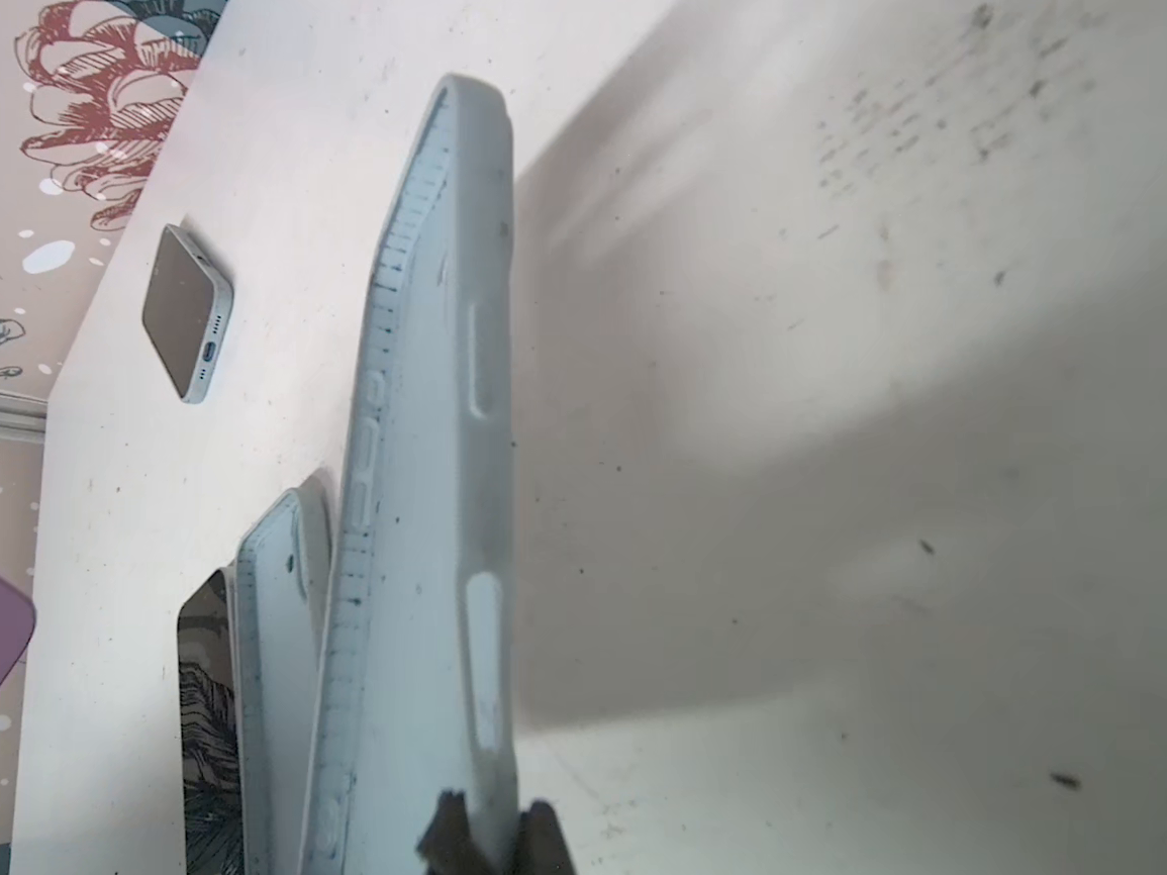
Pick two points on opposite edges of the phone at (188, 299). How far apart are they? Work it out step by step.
Real size ≈ 8.2 cm
Opposite edges: (171, 380), (200, 247)
Size in the image = √((200 − 171)² + (380 − 247)²) = 136 px
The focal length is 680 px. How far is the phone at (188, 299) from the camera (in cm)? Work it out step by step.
Distance = focal length × real size / size in the image = 680 × 8.2 / 136 = 41.0 cm
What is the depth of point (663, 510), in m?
0.162
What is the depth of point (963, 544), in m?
0.117
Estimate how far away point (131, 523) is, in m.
0.493
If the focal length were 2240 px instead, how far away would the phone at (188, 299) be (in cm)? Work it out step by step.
Distance = focal length × real size / size in the image = 2240 × 8.2 / 136 = 135.1 cm
